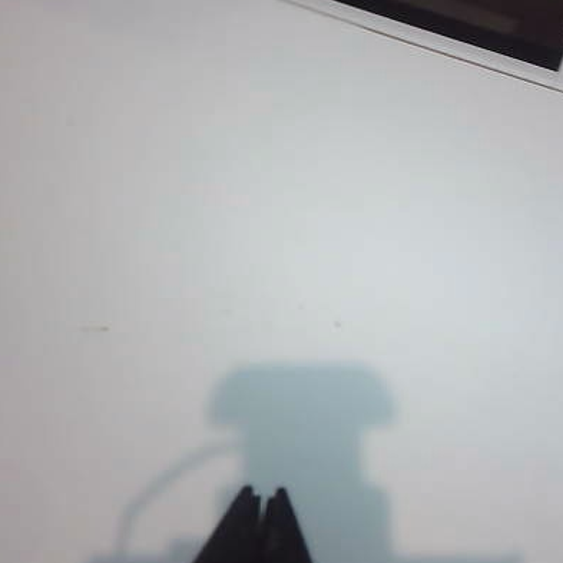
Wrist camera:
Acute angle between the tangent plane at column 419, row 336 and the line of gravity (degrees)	90
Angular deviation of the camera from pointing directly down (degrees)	24
